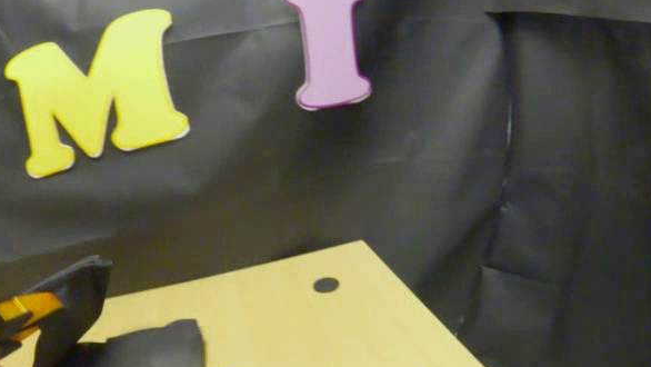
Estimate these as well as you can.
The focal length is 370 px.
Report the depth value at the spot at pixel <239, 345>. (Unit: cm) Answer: Depth: 54.3 cm.
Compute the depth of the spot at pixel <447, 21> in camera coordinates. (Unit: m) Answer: Its depth is about 0.787 m.
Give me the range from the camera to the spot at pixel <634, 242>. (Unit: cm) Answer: Roughly 60.4 cm from the viewpoint.
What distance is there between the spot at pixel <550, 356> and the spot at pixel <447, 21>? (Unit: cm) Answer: approx 111.0 cm
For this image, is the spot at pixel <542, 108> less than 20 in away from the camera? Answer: no
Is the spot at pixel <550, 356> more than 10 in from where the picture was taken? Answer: yes
